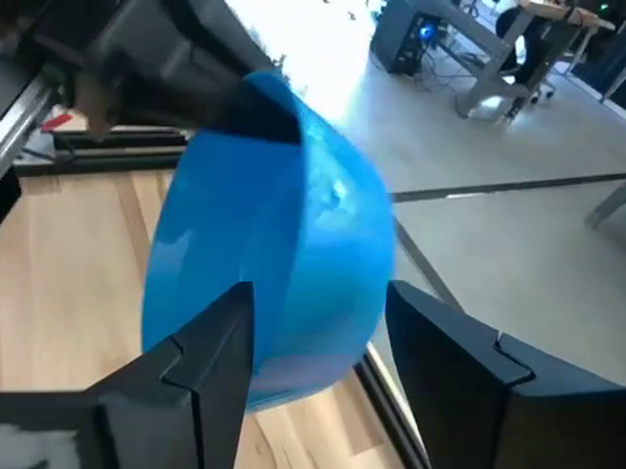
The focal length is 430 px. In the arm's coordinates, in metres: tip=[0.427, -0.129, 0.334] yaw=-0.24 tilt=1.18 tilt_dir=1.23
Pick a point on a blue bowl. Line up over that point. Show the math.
Blue bowl: at (275, 222)
Going straight down, the gripper lands at: (331, 306)
Offset right in the image ≈ -0.008 m
Offset up in the image ≈ 0.069 m
Image right, in the arm's axes = (cos(yaw), sin(yaw)) = (cos(-0.24), sin(-0.24)) = (0.971, -0.238)
Image up, in the arm's axes = (-sin(yaw), cos(yaw)) = (0.238, 0.971)
Move = offset right · image right + offset up · image up = -0.008 · (0.971, -0.238) + 0.069 · (0.238, 0.971) = (0.009, 0.069) m
Goal = tip + move = (0.427, -0.129) + (0.009, 0.069) = (0.436, -0.060) m
Distance to move = √(0.009² + 0.069²) = 0.070 m
Already lined up (within 0.02 m)? 0.070 ≥ 0.02, so no
